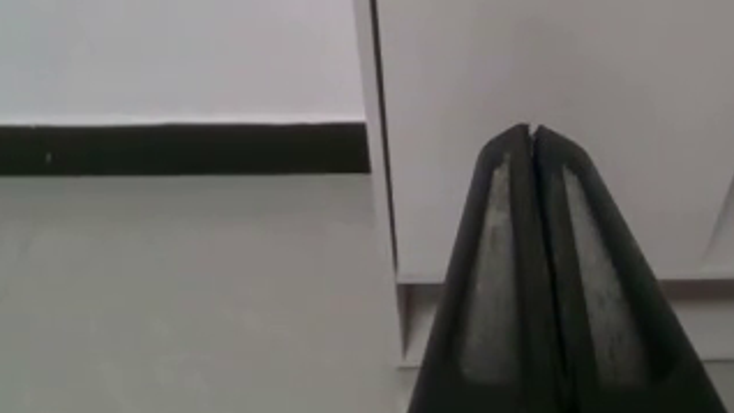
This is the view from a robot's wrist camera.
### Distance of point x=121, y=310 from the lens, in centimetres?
~79.7 cm

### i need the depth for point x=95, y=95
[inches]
~33.2 in

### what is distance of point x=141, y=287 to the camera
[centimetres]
~81.1 cm

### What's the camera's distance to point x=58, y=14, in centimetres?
~77.6 cm

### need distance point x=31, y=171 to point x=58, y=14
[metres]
~0.217 m

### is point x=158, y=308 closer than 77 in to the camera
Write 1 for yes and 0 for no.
1

